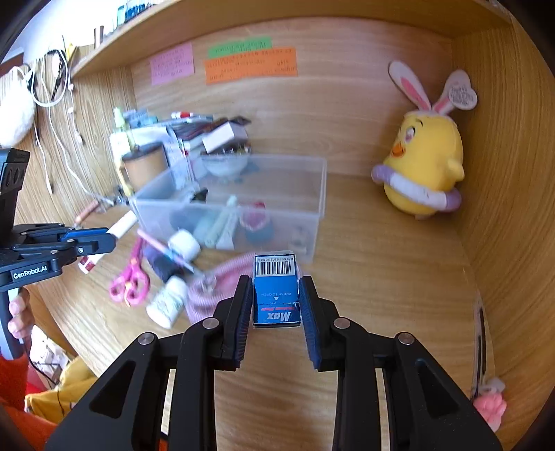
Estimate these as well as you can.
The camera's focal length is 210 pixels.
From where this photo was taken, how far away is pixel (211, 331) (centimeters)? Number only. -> 7.1
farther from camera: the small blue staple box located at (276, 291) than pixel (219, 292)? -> no
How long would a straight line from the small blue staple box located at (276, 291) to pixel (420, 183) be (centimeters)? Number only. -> 25.8
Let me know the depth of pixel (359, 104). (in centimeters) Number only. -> 33.8
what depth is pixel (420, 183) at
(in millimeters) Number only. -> 241
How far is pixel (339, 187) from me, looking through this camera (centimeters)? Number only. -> 39.5
